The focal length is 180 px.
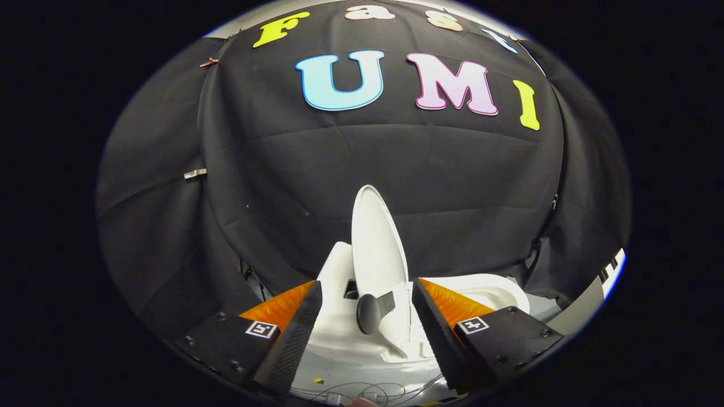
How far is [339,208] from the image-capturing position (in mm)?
713

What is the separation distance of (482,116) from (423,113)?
10.47 inches

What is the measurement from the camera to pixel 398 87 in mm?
500

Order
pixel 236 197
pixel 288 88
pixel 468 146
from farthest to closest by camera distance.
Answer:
pixel 236 197 > pixel 468 146 > pixel 288 88

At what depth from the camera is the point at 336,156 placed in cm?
61.8

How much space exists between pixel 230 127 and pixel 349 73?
54.5cm

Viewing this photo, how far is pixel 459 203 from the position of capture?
70.8cm

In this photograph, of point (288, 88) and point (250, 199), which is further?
point (250, 199)

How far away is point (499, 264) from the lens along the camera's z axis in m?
0.909

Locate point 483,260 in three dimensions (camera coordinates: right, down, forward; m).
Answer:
(0.701, 0.377, 0.881)

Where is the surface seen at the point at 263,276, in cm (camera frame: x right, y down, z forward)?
(-65.3, 50.8, 92.5)

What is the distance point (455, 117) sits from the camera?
0.543 m

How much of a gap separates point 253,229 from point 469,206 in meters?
1.033

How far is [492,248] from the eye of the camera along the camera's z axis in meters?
0.837

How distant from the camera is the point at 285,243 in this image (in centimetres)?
81.7

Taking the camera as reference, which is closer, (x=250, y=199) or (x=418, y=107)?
(x=418, y=107)

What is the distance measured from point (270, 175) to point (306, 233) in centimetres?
33.1

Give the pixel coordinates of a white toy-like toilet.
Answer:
(362, 339)
